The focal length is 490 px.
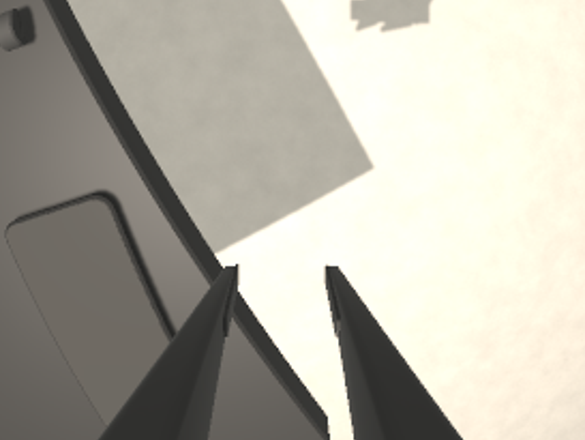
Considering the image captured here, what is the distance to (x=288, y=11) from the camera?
30.77 inches

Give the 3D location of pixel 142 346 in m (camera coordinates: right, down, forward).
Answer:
(-0.079, 0.070, 0.247)

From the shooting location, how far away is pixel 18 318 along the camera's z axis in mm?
252

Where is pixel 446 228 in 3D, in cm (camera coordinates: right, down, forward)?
(30.0, 2.2, 91.8)

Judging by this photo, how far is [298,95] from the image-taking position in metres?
0.83

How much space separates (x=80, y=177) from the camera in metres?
0.23

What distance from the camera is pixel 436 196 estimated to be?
2.940 feet

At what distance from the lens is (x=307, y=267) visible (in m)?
0.93

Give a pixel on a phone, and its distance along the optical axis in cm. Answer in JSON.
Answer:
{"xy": [93, 295], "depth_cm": 23.7}

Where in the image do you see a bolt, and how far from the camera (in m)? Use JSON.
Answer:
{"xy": [3, 33], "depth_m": 0.183}

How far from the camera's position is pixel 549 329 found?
1011mm

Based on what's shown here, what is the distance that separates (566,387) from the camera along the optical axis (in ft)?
3.53
